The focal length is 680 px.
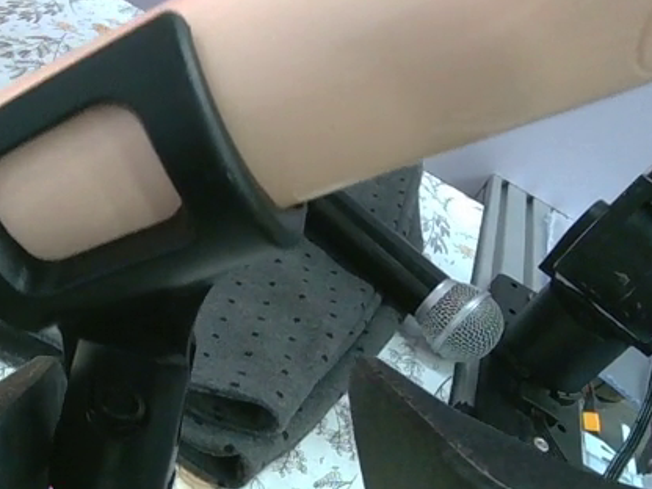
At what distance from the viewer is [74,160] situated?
83 mm

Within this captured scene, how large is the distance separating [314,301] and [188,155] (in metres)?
0.34

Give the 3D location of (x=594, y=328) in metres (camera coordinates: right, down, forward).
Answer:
(0.160, 0.051, 0.435)

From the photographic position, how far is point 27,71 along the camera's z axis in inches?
19.56

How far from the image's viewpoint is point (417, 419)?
0.347 ft

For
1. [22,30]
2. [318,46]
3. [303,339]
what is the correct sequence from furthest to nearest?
[22,30] > [303,339] > [318,46]

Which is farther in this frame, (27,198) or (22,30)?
(22,30)

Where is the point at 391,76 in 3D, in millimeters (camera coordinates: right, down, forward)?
(7, -19, 80)

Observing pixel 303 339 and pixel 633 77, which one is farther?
pixel 303 339

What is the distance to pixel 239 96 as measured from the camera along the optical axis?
8.2cm

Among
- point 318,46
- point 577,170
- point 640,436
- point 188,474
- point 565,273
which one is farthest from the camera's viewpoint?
point 577,170

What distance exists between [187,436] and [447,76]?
25.3cm

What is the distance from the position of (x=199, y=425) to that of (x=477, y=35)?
26.0 centimetres

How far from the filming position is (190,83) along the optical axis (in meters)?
0.08

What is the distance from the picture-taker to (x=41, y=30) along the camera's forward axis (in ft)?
1.82

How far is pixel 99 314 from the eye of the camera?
98 millimetres

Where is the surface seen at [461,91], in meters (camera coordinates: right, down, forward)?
(0.015, -0.017, 0.081)

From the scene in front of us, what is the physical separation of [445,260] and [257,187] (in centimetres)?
49.9

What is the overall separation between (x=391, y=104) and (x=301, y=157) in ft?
0.04

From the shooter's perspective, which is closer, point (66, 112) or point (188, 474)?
point (66, 112)

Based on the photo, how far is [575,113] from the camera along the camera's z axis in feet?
2.36

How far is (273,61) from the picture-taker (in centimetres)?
8.1

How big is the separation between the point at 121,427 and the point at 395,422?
4.6cm
